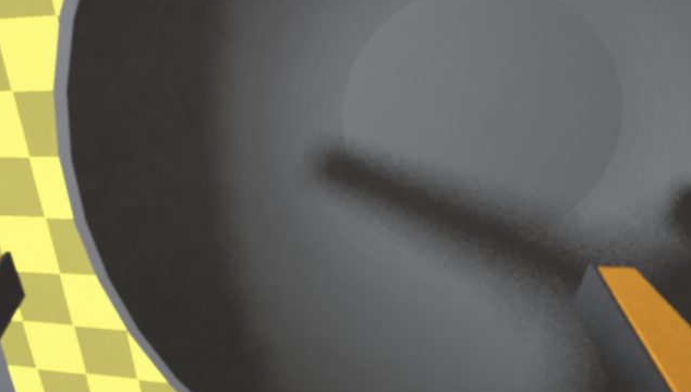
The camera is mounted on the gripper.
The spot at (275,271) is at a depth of 16.0 centimetres.
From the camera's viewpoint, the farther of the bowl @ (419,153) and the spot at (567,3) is the bowl @ (419,153).
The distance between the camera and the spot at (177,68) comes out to 13.3 centimetres.
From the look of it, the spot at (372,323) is 16.5 centimetres from the camera.
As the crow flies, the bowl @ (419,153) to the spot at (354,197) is 2.2 centimetres.
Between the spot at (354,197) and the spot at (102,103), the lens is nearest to the spot at (102,103).
